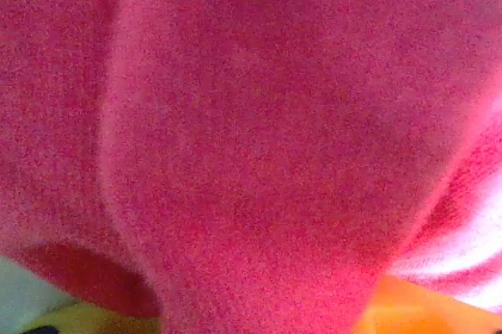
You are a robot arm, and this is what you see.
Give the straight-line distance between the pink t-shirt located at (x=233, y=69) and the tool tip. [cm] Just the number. 5.3
